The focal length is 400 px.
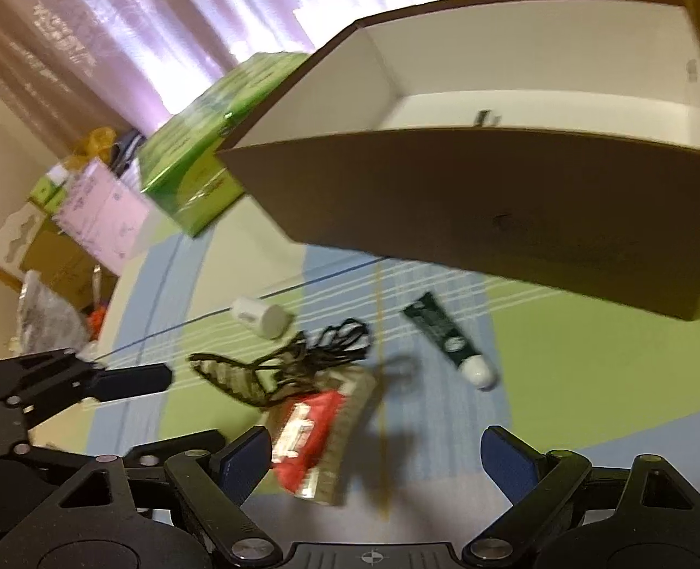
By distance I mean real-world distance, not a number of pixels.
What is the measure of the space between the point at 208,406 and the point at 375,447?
0.159 meters

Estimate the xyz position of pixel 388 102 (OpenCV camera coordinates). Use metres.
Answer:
(0.043, -0.222, 0.459)

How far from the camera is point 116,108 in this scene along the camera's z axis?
1.404 metres

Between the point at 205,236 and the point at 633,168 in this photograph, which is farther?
the point at 205,236

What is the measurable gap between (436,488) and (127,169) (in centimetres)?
156.3

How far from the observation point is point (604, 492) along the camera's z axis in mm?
71

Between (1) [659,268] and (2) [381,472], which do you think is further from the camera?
(2) [381,472]

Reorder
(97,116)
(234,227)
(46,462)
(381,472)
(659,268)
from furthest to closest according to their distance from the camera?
(97,116) > (234,227) > (381,472) > (659,268) > (46,462)

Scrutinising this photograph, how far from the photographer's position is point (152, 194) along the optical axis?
0.437 m

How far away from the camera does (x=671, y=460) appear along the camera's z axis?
0.139 m

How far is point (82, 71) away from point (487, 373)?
185.4 centimetres

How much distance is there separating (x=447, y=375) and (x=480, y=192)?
0.109 meters

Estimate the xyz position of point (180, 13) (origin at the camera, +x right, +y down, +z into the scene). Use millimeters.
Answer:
(-614, -992, 1136)

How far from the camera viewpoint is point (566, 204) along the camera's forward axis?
17.0cm

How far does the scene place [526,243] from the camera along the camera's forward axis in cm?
21.1

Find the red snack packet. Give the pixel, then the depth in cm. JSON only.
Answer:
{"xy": [313, 431], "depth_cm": 17.4}

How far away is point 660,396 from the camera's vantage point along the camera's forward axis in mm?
161

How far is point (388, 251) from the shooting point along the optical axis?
0.307 m
